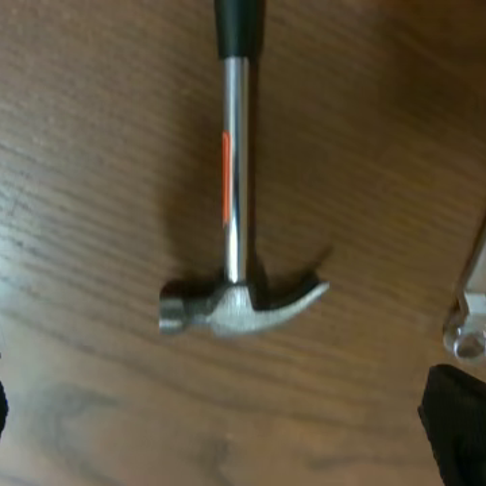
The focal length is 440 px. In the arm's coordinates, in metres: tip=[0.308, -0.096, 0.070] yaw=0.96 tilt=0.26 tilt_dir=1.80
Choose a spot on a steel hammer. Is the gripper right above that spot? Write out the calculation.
Steel hammer: pixel (235, 308)
Where the gripper would land: (173, 279)
Offset right in the picture ≈ 0.022 m
Offset up in the picture ≈ -0.008 m
Picture right, in the arm's axes = (cos(yaw), sin(yaw)) = (cos(0.96), sin(0.96)) = (0.574, 0.819)
Picture up, in the arm's axes = (-sin(yaw), cos(yaw)) = (-0.819, 0.574)
Move = offset right × picture right + offset up × picture up = 0.022 × (0.574, 0.819) + (-0.008) × (-0.819, 0.574) = (0.019, 0.013) m
Goal = tip + move = (0.308, -0.096) + (0.019, 0.013) = (0.327, -0.083) m
Length of the move = √(0.019² + 0.013²) = 0.023 m
Lined up (within 0.02 m)? 0.023 ≥ 0.02, so no
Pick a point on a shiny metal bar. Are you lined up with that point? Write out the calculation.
Shiny metal bar: pixel (235, 134)
Where the gripper would land: (173, 279)
Offset right in the picture ≈ 0.021 m
Offset up in the picture ≈ 0.057 m
Picture right, in the arm's axes = (cos(yaw), sin(yaw)) = (cos(0.96), sin(0.96)) = (0.574, 0.819)
Picture up, in the arm's axes = (-sin(yaw), cos(yaw)) = (-0.819, 0.574)
Move = offset right × picture right + offset up × picture up = 0.021 × (0.574, 0.819) + 0.057 × (-0.819, 0.574) = (-0.035, 0.050) m
Goal = tip + move = (0.308, -0.096) + (-0.035, 0.050) = (0.273, -0.046) m
Length of the move = √((-0.035)² + 0.050²) = 0.061 m
Lined up (within 0.02 m)? 0.061 ≥ 0.02, so no
